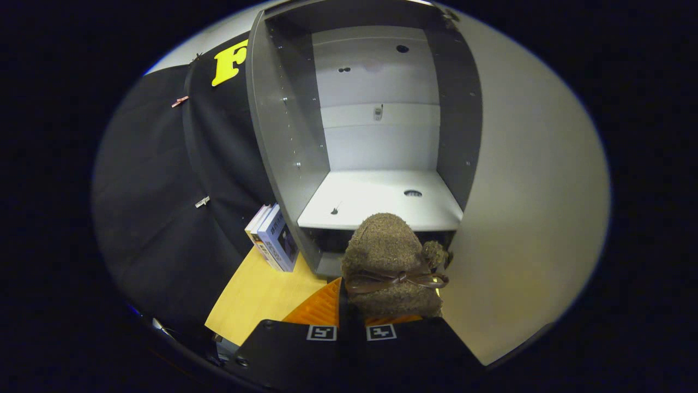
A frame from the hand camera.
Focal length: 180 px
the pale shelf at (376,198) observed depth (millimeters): 389
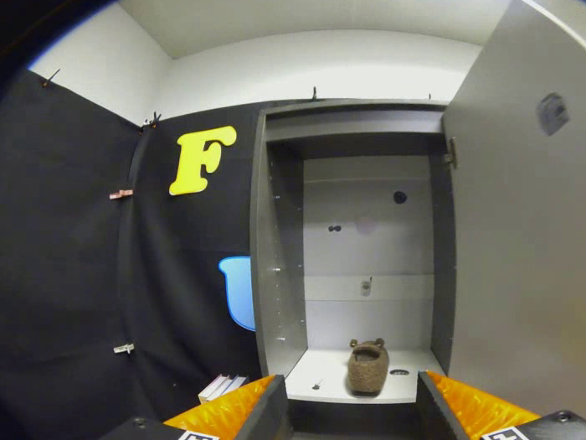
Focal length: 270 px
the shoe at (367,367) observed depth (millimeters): 382
